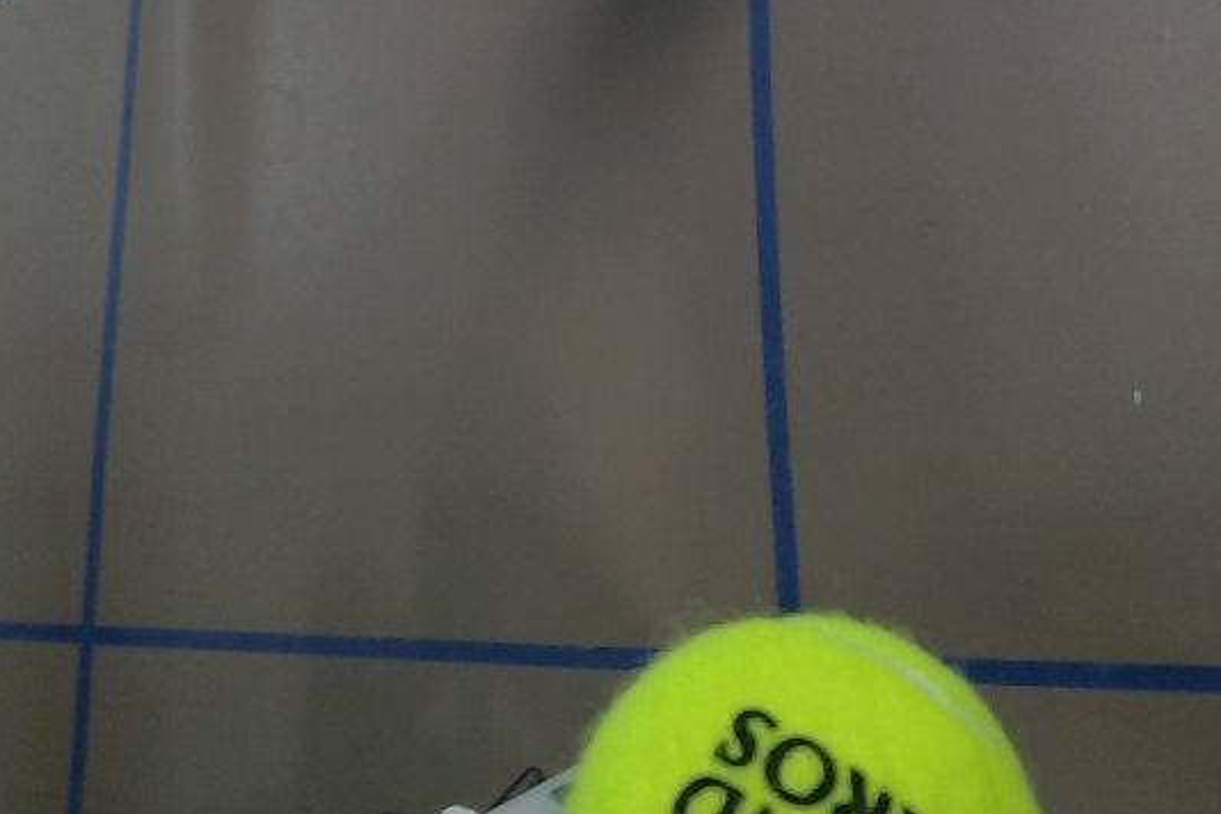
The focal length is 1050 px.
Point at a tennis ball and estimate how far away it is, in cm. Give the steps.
Position in the image: (808, 732)
Endpoints: (591, 736), (1004, 736)
Apparent size = 1004 - 591 = 413 px
Real size: about 5.7 cm
Depth = focal length * real size / apparent size = 1050 * 5.7 / 413 = 14.5 cm
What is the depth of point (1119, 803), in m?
0.397
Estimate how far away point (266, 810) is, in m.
0.524
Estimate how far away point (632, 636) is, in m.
0.473
